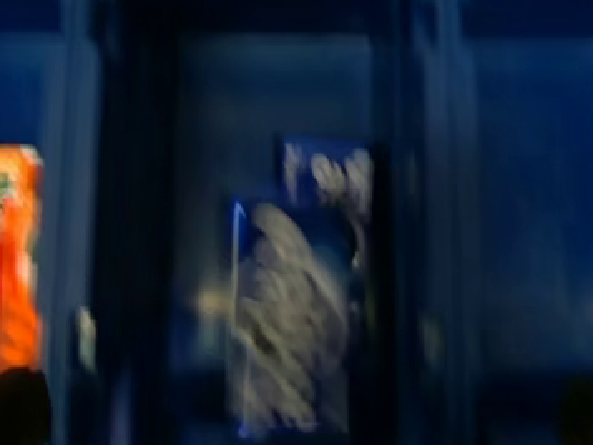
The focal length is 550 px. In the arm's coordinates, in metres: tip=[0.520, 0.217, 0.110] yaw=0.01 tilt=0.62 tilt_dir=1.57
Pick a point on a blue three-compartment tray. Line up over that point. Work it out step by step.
Blue three-compartment tray: at (560, 201)
Where the gripper would land: (306, 328)
Gap right in the image ~ 0.102 m
Gap up in the image ~ 0.050 m
Image right, in the arm's axes = (cos(yaw), sin(yaw)) = (cos(0.01), sin(0.01)) = (1.000, 0.010)
Image up, in the arm's axes = (-sin(yaw), cos(yaw)) = (-0.010, 1.000)
Move = gap right * image right + gap up * image up = 0.102 * (1.000, 0.010) + 0.050 * (-0.010, 1.000) = (0.101, 0.051) m
Goal = tip + move = (0.520, 0.217) + (0.101, 0.051) = (0.621, 0.268) m
Distance to move = sqrt(0.101**2 + 0.051**2) = 0.113 m
Lined up to begin with (within 0.02 m)? 0.113 >= 0.02, so no
